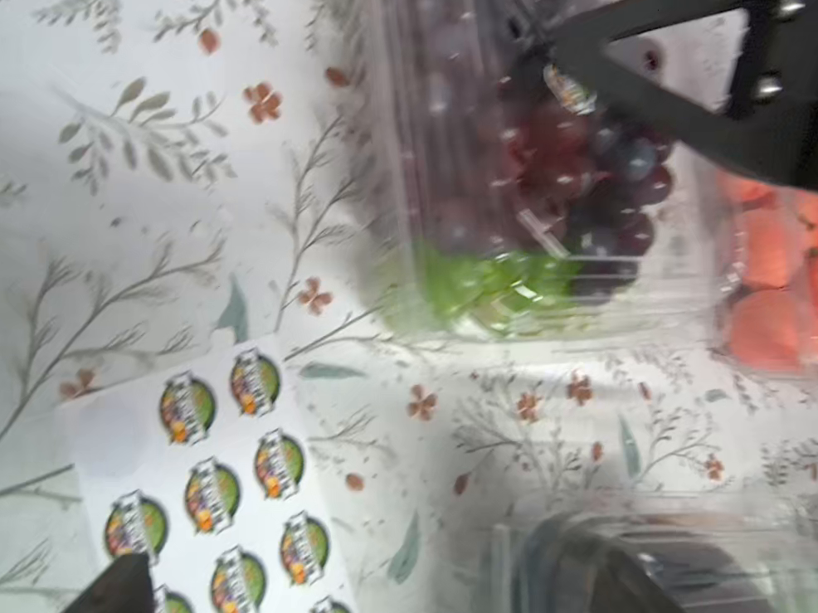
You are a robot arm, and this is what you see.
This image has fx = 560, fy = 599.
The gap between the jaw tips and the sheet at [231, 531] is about 0.112 m.
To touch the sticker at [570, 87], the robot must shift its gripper 0.065 m to the right, 0.051 m up and 0.139 m forward.
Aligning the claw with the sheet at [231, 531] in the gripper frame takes 0.052 m to the left and 0.072 m down.
